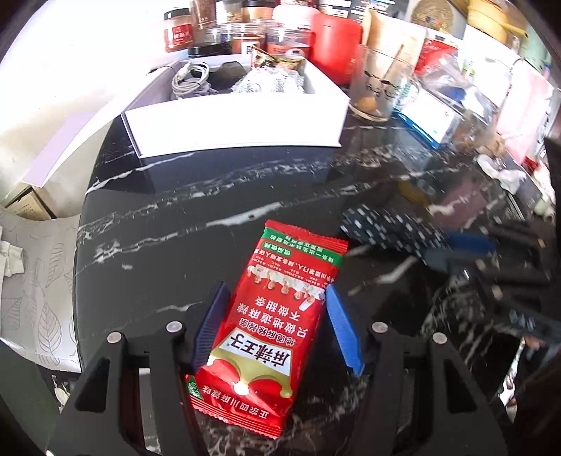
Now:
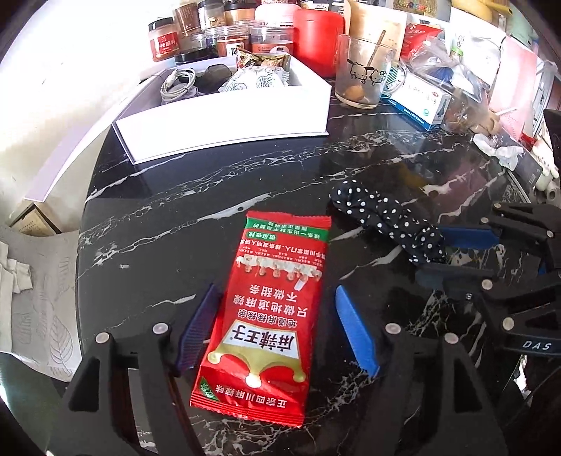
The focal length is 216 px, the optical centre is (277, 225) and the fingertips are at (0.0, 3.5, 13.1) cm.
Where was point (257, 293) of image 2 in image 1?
[262, 305]
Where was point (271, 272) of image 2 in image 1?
[279, 287]
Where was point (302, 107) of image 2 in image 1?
[316, 116]
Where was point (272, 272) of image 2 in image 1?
[281, 288]
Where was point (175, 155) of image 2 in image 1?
[183, 153]
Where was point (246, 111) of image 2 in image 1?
[262, 115]
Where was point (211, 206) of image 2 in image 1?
[221, 210]
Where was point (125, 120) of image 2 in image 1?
[135, 111]
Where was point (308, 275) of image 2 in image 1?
[315, 297]
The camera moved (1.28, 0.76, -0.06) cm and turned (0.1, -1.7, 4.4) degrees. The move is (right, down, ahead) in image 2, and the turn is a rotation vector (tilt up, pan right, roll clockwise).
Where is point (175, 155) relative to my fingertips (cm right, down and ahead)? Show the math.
Match in image 1: (183, 153)
Lens distortion: too large to triangulate
Estimated depth ≈ 20.6 cm
Right of the camera ≈ -11.1 cm
Down from the camera ≈ -7.6 cm
Offset = (right, down, depth) − fingertips = (-11.1, -7.6, 20.6) − (0.0, 3.5, 13.1) = (-11.1, -11.1, 7.5) cm
Between the fingers? no
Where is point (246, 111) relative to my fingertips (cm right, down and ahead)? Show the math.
Match in image 1: (262, 115)
Lens distortion: large, but it has little effect on this depth
With the camera's turn undone = (262, 115) rotated by (-0.1, 1.7, -4.4) degrees = (260, 117)
Shift in x = 260 − 246 = 14 px
Pixels from centre = 260 − 277 = -17 px
Depth = (focal length × move right − pixels from centre × move ahead) ÷ shift = (216 × 1.28 − (-17) × (-0.06)) ÷ 14 = (276.48 − 1.02) ÷ 14 = 275.46 ÷ 14 = 19.7 cm
Right of the camera ≈ -3.1 cm
Down from the camera ≈ -11.7 cm
Offset = (right, down, depth) − fingertips = (-3.1, -11.7, 19.7) − (0.0, 3.5, 13.1) = (-3.1, -15.2, 6.6) cm
Between the fingers? no
